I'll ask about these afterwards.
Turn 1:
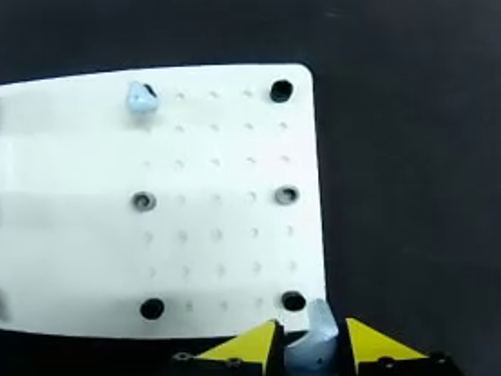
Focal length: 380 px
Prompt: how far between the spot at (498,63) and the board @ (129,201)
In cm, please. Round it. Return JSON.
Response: {"result_cm": 28}

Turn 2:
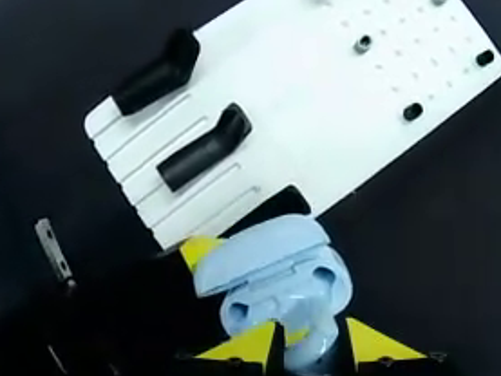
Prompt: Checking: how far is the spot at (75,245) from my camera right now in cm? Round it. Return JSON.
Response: {"result_cm": 27}

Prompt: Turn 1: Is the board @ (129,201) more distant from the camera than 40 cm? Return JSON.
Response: {"result": false}

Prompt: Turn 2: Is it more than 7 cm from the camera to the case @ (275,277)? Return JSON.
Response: {"result": true}

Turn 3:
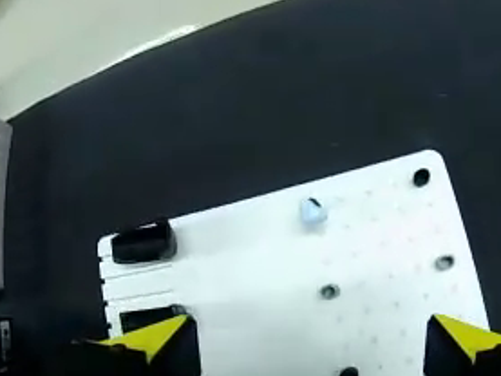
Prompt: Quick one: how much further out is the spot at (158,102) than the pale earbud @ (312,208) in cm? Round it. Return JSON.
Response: {"result_cm": 11}

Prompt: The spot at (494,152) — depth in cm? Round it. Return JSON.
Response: {"result_cm": 24}

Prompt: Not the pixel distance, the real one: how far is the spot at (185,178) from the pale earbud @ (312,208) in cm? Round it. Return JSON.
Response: {"result_cm": 12}

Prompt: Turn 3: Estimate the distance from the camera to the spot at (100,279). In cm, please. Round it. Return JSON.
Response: {"result_cm": 33}

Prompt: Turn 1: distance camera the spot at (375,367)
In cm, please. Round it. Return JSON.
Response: {"result_cm": 8}

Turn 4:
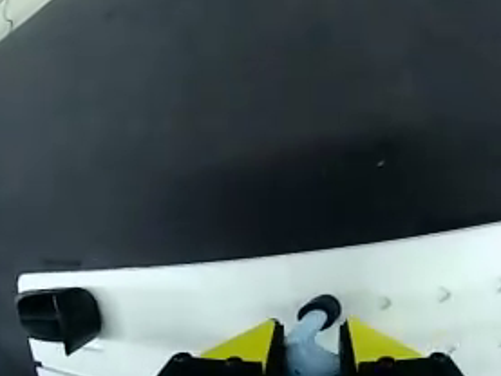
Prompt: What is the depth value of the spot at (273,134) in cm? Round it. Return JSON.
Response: {"result_cm": 14}

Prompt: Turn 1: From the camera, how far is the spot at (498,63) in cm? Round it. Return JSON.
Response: {"result_cm": 24}

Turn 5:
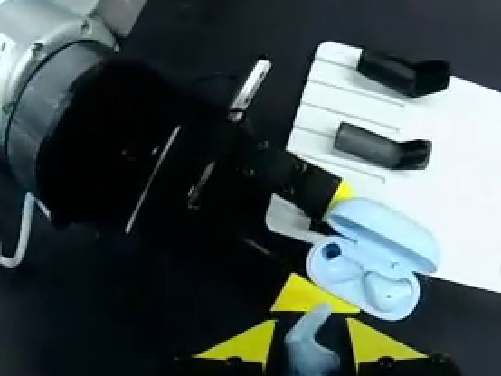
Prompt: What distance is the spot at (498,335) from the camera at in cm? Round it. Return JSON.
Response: {"result_cm": 24}

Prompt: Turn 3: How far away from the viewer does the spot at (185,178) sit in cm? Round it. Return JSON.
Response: {"result_cm": 32}

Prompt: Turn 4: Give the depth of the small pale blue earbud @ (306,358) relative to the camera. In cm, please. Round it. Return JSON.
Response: {"result_cm": 9}

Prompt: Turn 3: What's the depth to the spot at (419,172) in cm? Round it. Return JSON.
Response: {"result_cm": 24}

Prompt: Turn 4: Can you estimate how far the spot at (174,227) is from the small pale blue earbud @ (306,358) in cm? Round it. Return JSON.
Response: {"result_cm": 9}

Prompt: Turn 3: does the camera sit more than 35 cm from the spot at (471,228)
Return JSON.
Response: {"result": false}

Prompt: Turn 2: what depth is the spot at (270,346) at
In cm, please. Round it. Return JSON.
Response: {"result_cm": 10}

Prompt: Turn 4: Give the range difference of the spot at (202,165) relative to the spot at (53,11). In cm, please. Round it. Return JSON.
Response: {"result_cm": -7}

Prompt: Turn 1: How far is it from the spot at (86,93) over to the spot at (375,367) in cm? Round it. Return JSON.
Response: {"result_cm": 21}

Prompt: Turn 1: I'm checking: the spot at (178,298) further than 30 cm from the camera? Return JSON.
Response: {"result": false}

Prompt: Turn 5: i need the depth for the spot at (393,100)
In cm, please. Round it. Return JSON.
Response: {"result_cm": 27}

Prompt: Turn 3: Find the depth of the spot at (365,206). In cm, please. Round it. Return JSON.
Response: {"result_cm": 26}

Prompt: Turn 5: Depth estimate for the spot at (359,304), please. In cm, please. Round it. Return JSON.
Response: {"result_cm": 15}

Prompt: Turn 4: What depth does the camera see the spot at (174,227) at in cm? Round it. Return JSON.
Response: {"result_cm": 16}

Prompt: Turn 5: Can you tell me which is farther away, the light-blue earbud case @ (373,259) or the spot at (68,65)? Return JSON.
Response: {"result": "light-blue earbud case @ (373,259)"}

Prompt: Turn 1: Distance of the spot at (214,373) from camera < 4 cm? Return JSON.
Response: {"result": false}

